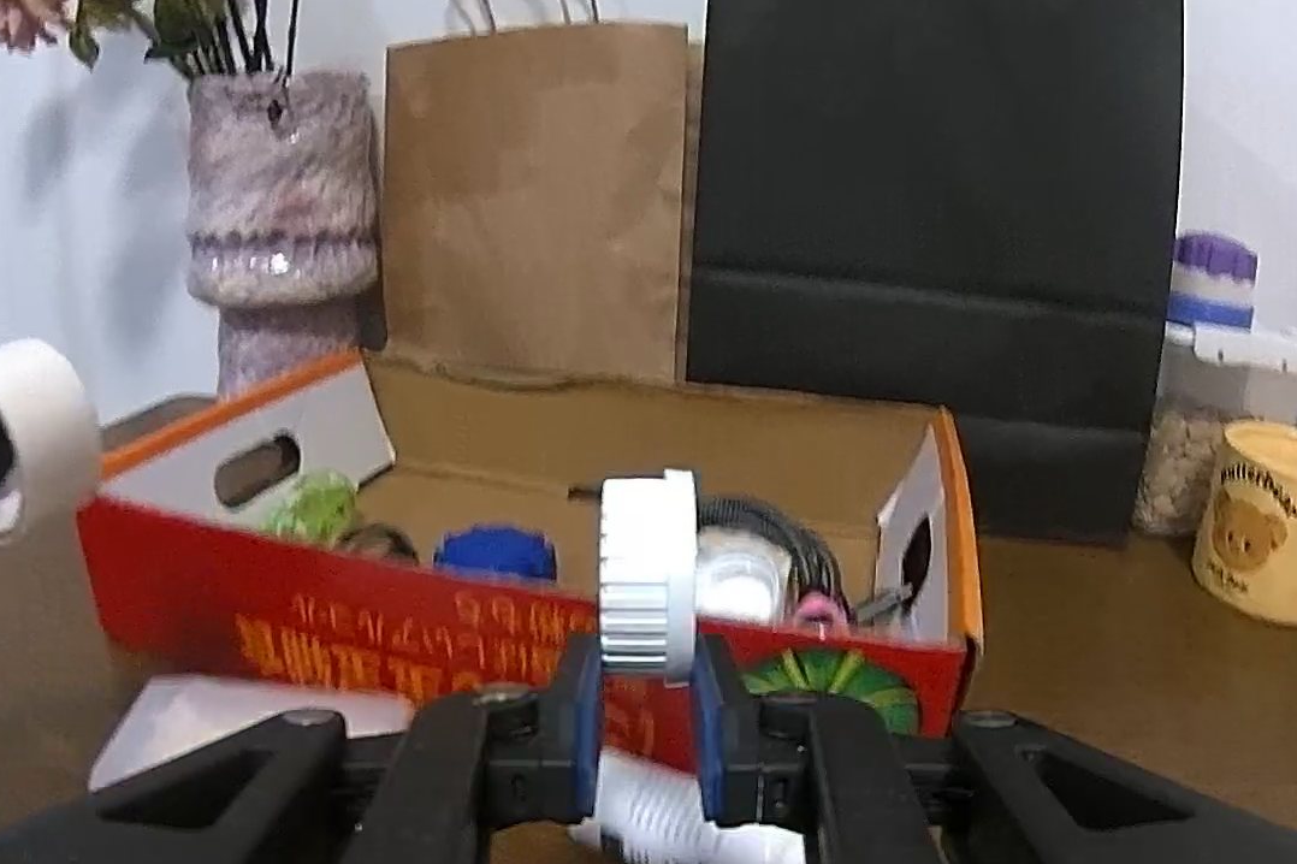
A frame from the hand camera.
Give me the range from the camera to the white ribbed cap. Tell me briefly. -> It's 13 centimeters away.
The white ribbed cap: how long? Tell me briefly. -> It's about 3 centimeters long.
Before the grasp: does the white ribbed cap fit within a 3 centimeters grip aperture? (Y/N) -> Y
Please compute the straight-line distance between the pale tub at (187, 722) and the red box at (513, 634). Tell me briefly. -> roughly 10 centimeters
